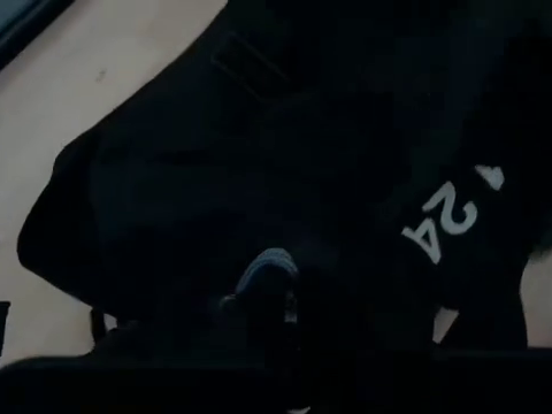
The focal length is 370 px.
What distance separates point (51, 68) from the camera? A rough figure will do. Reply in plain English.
Estimated at 37 centimetres.

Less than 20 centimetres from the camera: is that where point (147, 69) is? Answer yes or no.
no

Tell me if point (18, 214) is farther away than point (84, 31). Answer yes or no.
no

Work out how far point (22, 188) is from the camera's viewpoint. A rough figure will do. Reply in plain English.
It's about 32 centimetres away.

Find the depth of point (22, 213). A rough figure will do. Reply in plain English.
Its depth is about 31 centimetres.

